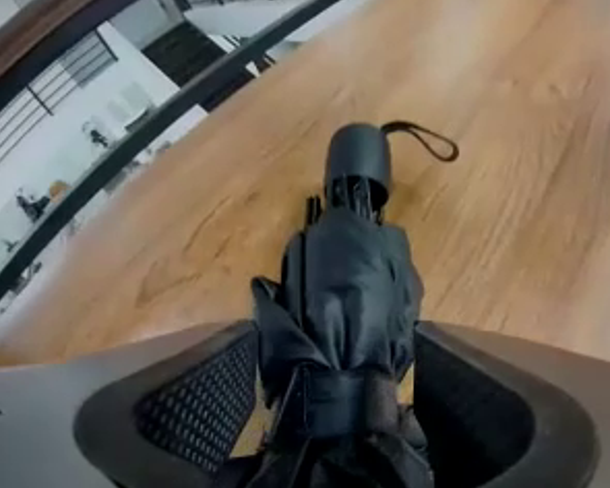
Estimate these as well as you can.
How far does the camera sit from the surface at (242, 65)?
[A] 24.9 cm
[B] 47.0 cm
[B]
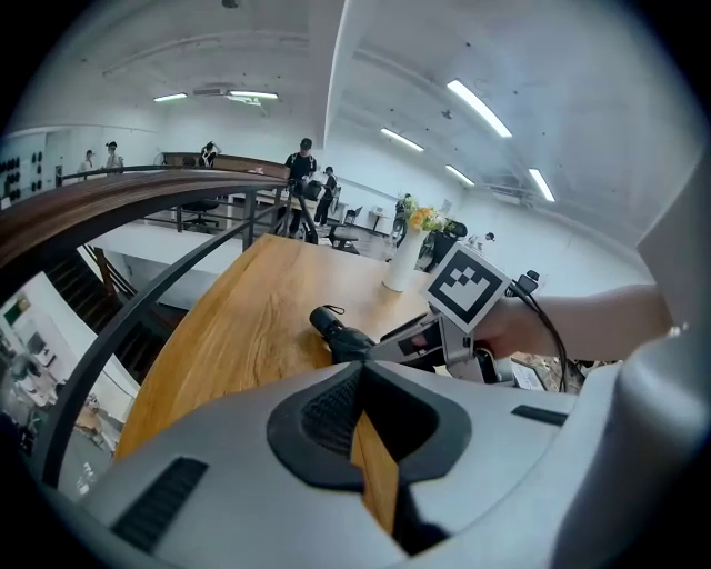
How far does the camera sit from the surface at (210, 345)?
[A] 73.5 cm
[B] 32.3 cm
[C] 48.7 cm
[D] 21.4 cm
[D]
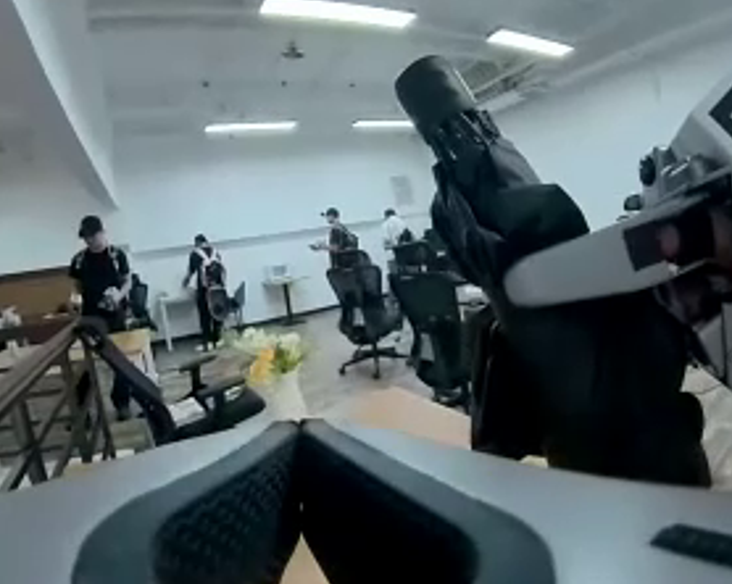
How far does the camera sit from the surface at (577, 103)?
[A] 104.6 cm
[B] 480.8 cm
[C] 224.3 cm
[B]
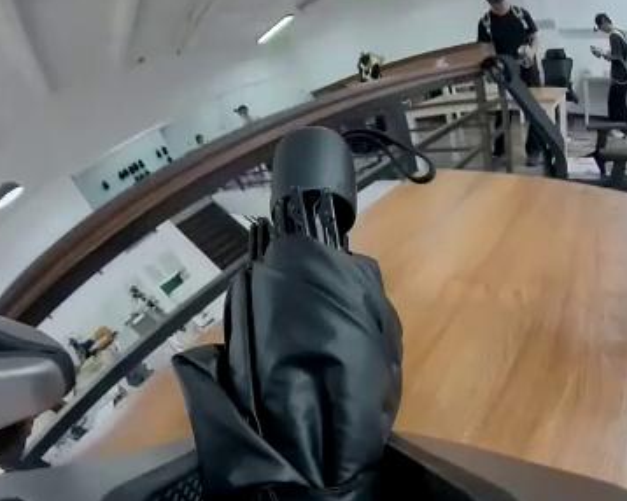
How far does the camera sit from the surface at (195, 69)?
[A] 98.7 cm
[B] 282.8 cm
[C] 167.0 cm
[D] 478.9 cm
[D]
